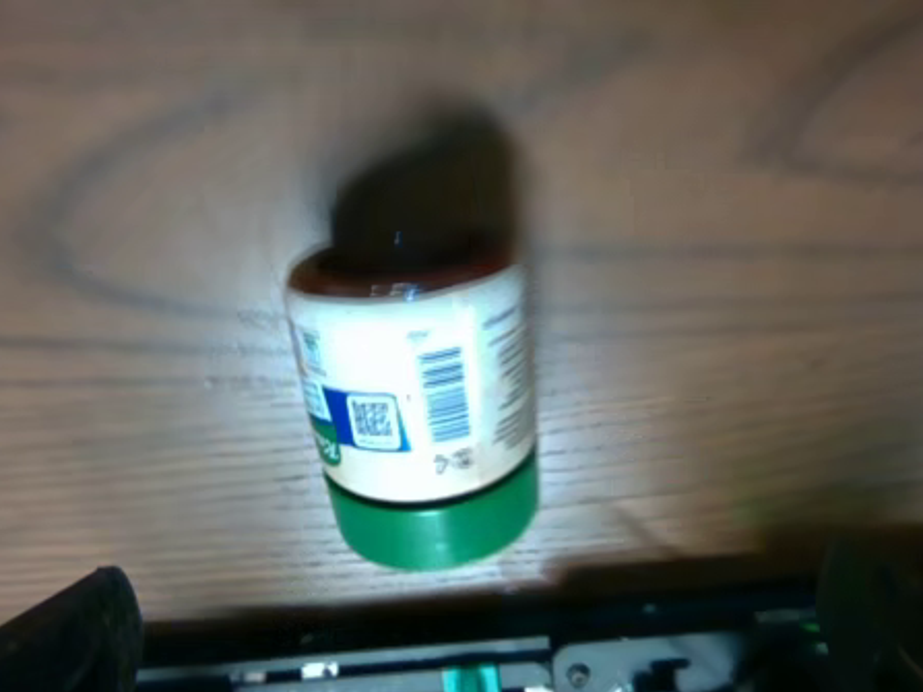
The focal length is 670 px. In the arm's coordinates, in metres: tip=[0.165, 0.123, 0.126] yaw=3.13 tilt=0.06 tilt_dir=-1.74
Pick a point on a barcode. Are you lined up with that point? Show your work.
Barcode: at (442, 362)
Going straight down, the gripper lands at: (461, 395)
Offset right in the image ≈ -0.005 m
Offset up in the image ≈ 0.009 m
Image right, in the arm's axes = (cos(yaw), sin(yaw)) = (cos(3.13), sin(3.13)) = (-1.000, 0.012)
Image up, in the arm's axes = (-sin(yaw), cos(yaw)) = (-0.012, -1.000)
Move = offset right · image right + offset up · image up = -0.005 · (-1.000, 0.012) + 0.009 · (-0.012, -1.000) = (0.005, -0.009) m
Target = tip + move = (0.165, 0.123) + (0.005, -0.009) = (0.170, 0.114) m
Length of the move = √(0.005² + (-0.009)²) = 0.010 m
Lined up (within 0.02 m)? 0.010 < 0.02, so yes
